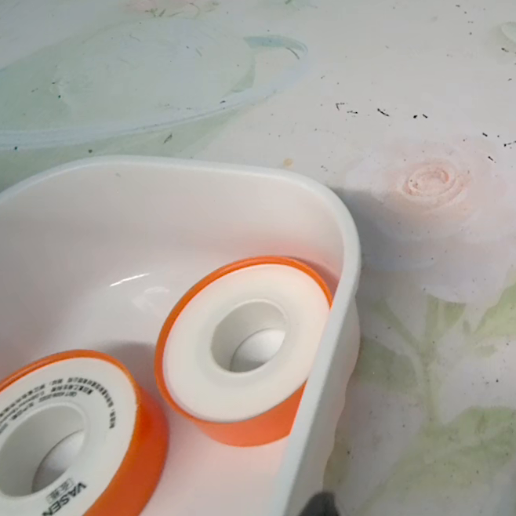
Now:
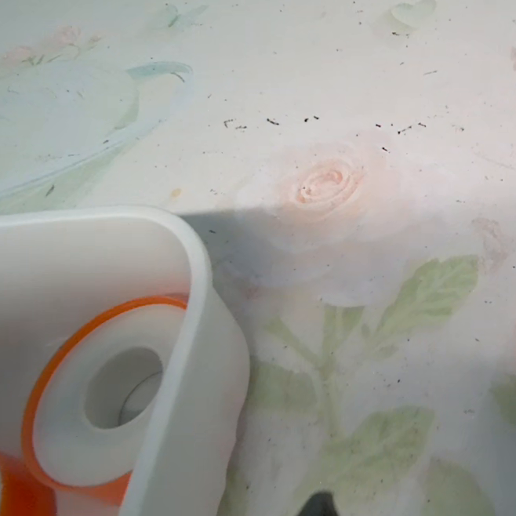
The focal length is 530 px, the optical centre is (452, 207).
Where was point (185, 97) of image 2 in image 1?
[298, 73]
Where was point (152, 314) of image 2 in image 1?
[278, 274]
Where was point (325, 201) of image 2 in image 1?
[430, 197]
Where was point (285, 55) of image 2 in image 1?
[396, 51]
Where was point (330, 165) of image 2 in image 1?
[436, 164]
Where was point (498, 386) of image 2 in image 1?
out of view
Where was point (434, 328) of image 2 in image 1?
out of view
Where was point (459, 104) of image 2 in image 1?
out of view
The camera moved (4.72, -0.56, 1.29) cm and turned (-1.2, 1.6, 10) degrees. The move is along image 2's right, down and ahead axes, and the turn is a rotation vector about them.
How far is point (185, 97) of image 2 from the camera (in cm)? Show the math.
Match in image 1: (298, 73)
Lens distortion: small, but non-square pixels can throw off triangulation
Depth by eye ≈ 36.4 cm
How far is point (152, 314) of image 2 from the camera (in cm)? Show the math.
Match in image 1: (278, 274)
Lens distortion: small, but non-square pixels can throw off triangulation
Depth by eye ≈ 22.2 cm
